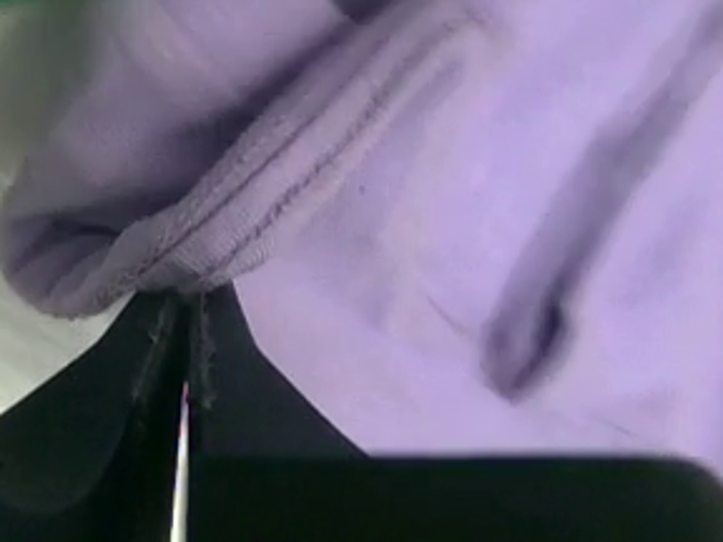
Q: Camera-wise, the spot at (448, 36) or the spot at (327, 390), which is closer?
A: The spot at (448, 36)
Q: Compare the spot at (320, 181) with the spot at (372, 410): which one is closer to the camera?
A: The spot at (320, 181)
Q: Say the depth of the spot at (546, 176).
A: Around 22.1 cm
Q: Report the point-to-point distance between the spot at (546, 176) and the spot at (448, 36).
A: Around 7.2 cm
Q: How far off is the spot at (13, 96) from whoever took this picture?
A: Around 13.7 cm
